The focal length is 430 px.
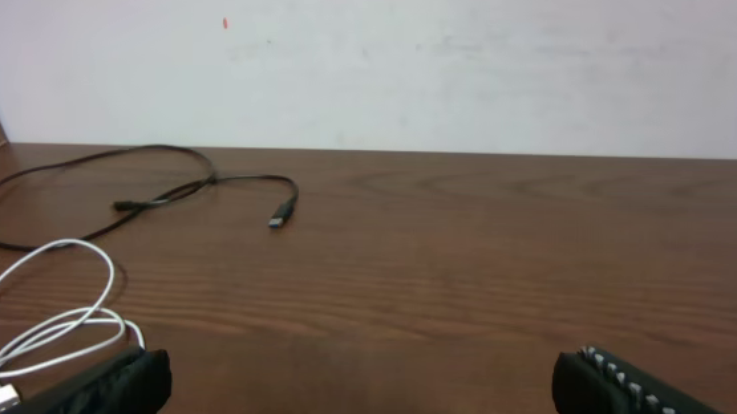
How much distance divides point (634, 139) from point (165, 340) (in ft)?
2.040

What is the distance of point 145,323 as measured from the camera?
32.5cm

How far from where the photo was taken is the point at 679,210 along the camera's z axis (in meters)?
0.489

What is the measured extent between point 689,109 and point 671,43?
9.8 cm

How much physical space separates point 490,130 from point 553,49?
4.88 inches

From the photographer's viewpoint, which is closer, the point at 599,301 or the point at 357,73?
the point at 599,301

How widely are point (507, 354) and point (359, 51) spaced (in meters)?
0.409

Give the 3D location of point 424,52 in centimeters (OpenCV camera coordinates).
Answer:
(7.1, -19.6, 55.3)

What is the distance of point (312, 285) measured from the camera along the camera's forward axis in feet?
1.204

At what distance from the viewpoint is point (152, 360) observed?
3.35 inches

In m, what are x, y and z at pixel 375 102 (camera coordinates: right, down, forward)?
(0.009, -0.140, 0.585)

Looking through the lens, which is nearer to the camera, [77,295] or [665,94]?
[77,295]

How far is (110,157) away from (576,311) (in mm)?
596

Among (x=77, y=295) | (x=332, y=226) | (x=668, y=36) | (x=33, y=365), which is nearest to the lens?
(x=33, y=365)

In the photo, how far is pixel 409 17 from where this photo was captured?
534 mm

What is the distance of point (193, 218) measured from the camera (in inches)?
17.96

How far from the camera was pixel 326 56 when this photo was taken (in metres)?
0.558

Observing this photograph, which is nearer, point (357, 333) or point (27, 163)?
point (357, 333)

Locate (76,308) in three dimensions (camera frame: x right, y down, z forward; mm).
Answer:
(-233, 81, 337)

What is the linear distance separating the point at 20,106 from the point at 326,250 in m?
0.521

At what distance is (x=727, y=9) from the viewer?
521mm

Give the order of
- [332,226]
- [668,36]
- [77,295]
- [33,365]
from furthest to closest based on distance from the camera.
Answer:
[668,36] → [332,226] → [77,295] → [33,365]

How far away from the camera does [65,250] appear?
1.330ft
